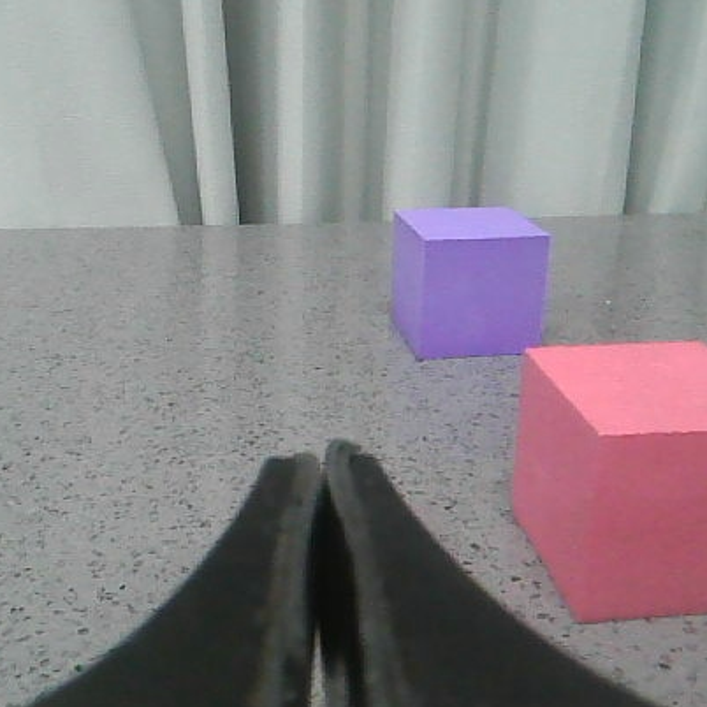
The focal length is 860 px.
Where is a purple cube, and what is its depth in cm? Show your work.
Location: (470, 264)
Endpoints: (393, 283), (546, 283)
Span in the image = 546 - 393 = 153 px
Actual span ~ 7.8 cm
Distance from the camera = focal length * actual span / span in the image = 860 * 7.8 / 153 = 43.8 cm
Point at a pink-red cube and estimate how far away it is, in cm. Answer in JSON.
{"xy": [662, 465], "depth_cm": 23.2}
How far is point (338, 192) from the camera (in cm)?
67.5
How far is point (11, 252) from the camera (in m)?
0.58
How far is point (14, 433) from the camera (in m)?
0.35
